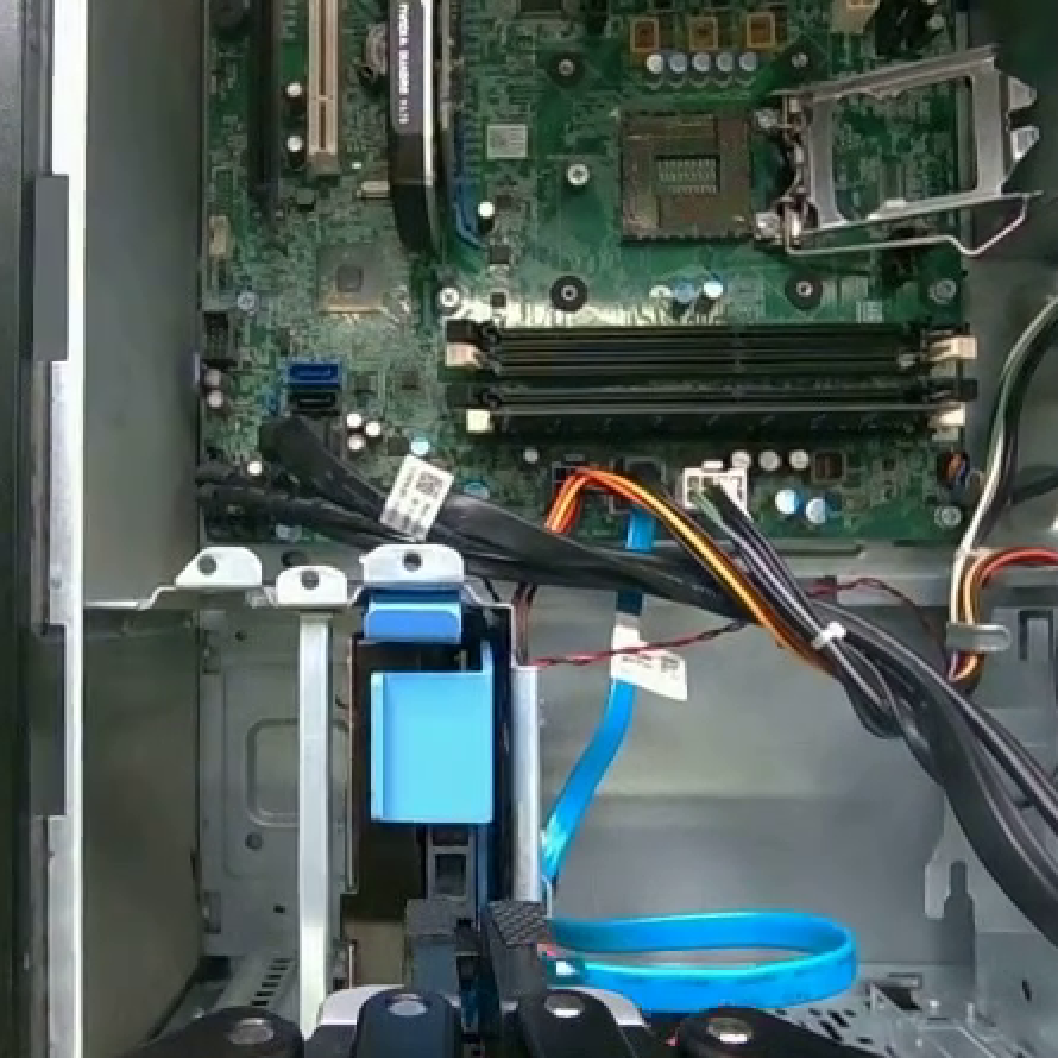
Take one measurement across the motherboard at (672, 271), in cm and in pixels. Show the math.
Actual span ≈ 24.3 cm
Edge pixels: (203, 271), (961, 271)
Apparent span = 961 − 203 = 758 px
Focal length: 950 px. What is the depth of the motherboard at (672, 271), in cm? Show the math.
Distance from the camera = focal length × actual span ÷ apparent span = 950 × 24.3 ÷ 758 = 30.5 cm
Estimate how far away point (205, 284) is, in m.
0.31
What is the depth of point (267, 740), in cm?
32.0
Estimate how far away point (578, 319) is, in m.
0.30
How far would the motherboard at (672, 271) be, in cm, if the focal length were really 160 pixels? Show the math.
Distance from the camera = focal length × actual span ÷ apparent span = 160 × 24.3 ÷ 758 = 5.1 cm
